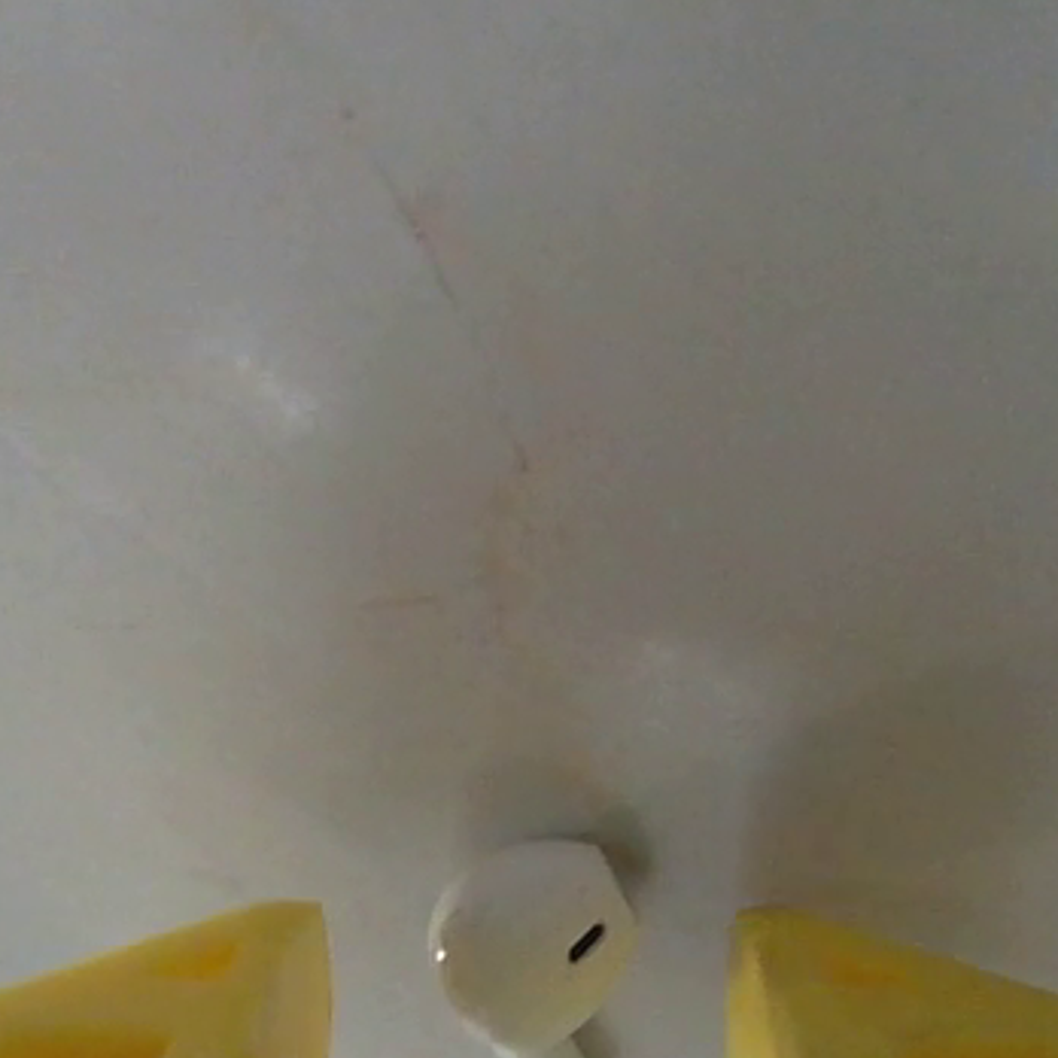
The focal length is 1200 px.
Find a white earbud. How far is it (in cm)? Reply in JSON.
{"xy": [533, 934], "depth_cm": 9.1}
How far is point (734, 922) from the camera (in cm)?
9.2
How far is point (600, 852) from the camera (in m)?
0.097
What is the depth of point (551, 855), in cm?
9.5
